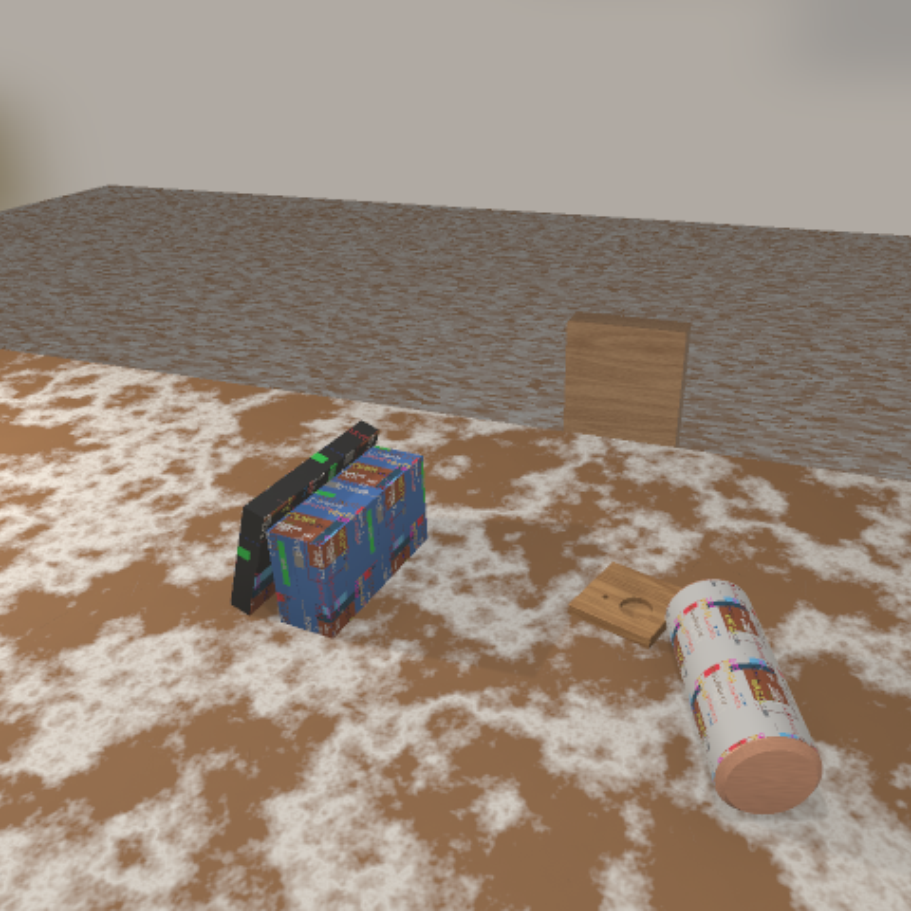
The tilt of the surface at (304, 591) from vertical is 0 deg.
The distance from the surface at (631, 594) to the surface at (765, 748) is 18.0 cm.
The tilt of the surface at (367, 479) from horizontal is 0 deg.
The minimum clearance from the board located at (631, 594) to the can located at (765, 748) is 1.0 cm.
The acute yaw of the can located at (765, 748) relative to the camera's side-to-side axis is 88 deg.
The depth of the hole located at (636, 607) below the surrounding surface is 0.5 cm.
